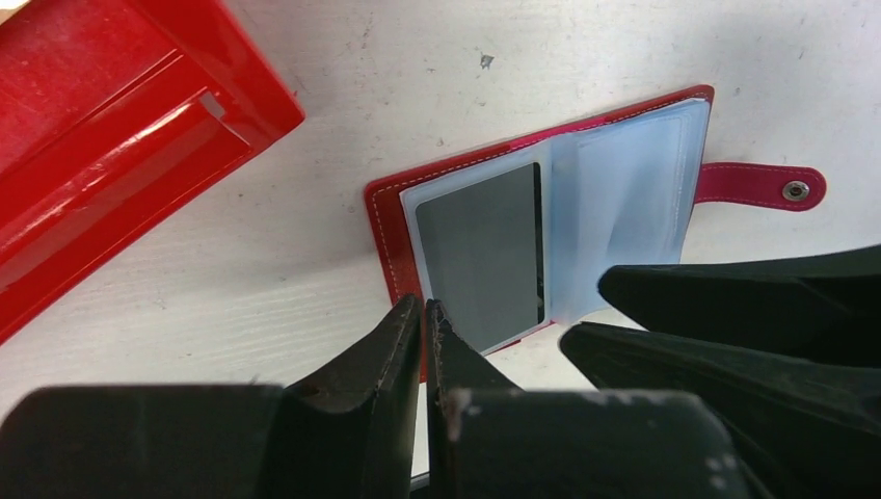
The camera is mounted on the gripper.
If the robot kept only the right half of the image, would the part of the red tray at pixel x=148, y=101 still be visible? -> No
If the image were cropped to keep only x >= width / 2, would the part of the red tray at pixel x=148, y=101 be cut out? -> Yes
